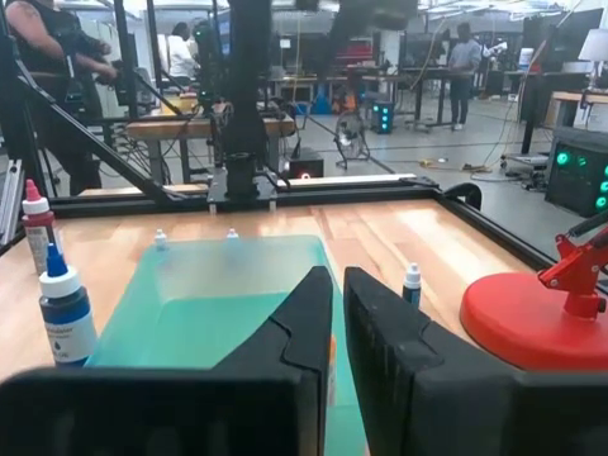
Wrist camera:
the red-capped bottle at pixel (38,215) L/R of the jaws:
left
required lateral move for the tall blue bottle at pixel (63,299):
left
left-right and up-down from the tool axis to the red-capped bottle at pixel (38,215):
24.5 cm left; 6.3 cm down
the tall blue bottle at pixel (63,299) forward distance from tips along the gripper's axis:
14.6 cm
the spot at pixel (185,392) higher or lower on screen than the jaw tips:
lower
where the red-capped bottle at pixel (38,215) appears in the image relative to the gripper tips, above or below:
above
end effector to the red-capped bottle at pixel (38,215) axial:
25.4 cm
